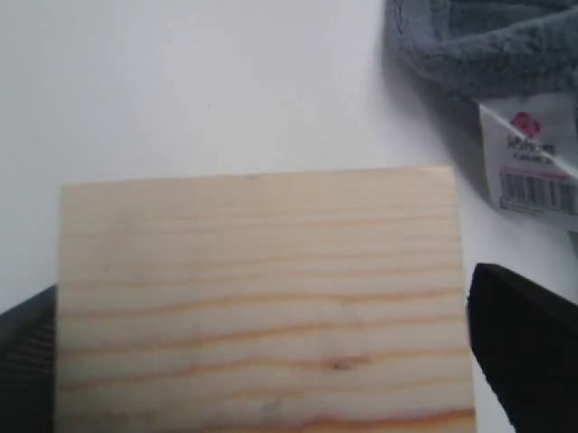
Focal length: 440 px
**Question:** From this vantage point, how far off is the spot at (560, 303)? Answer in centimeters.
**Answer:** Relative to the camera, the spot at (560, 303) sits at a depth of 8.3 cm.

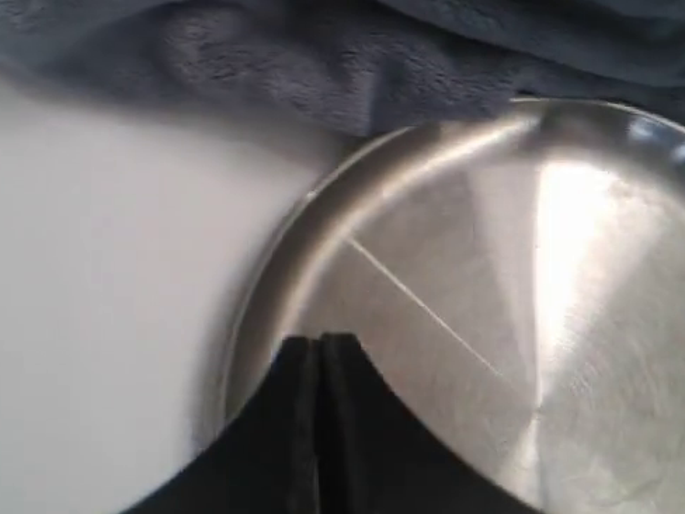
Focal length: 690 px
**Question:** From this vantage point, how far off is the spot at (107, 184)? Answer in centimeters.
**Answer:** Relative to the camera, the spot at (107, 184) sits at a depth of 28.1 cm.

